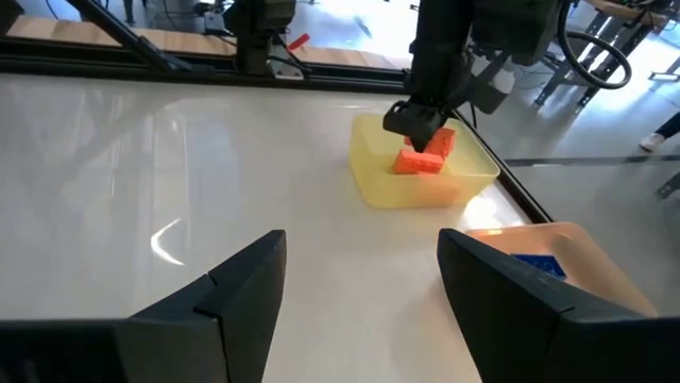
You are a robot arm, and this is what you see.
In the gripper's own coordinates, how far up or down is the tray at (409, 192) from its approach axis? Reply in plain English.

The up/down move of the end effector in its own frame that lines it up with the tray at (409, 192) is 10.4 centimetres down.

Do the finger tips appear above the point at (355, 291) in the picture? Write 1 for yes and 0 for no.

1.

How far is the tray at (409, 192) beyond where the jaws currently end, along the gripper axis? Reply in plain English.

The gripper's remaining advance to be level with the tray at (409, 192) is 31.4 centimetres.

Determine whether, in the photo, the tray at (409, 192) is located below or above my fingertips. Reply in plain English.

In the photo, the tray at (409, 192) is above the fingertips.

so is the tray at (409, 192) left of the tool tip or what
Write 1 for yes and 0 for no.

0

